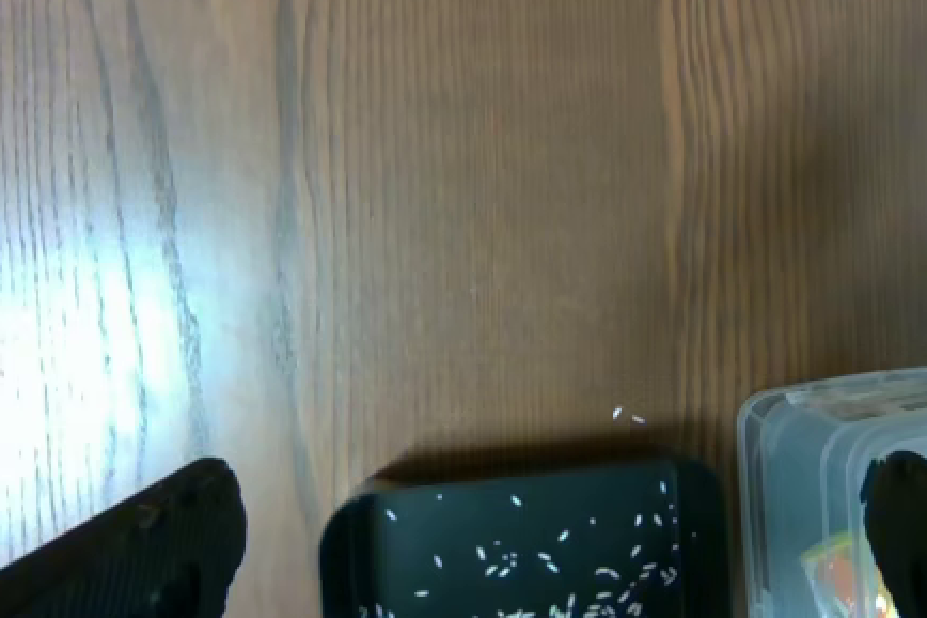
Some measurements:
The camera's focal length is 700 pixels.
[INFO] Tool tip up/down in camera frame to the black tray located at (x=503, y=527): down
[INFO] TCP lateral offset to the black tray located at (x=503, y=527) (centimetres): left 2
